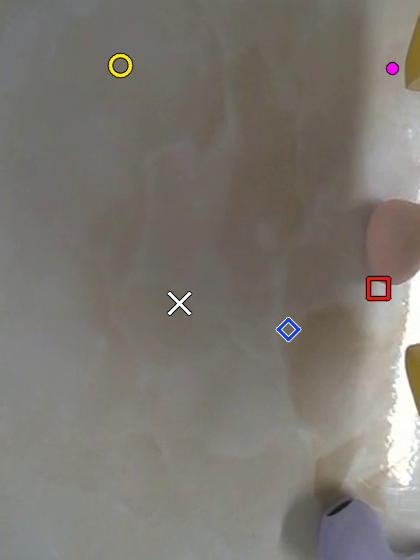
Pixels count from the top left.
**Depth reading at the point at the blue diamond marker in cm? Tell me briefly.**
Depth: 11.2 centimeters.

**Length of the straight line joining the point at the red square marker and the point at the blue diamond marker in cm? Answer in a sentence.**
It's about 2.1 centimeters.

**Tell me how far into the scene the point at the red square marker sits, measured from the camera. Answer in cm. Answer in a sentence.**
The camera is 11.5 centimeters from the point at the red square marker.

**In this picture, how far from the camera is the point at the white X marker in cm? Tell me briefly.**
10.8 centimeters or so.

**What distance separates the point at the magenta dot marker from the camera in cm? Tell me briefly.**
Close to 10.9 centimeters.

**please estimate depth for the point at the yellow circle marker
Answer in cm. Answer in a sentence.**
The point at the yellow circle marker sits about 10.0 centimeters away.

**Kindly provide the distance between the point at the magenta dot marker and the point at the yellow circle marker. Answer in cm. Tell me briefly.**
Somewhere around 5.5 centimeters.

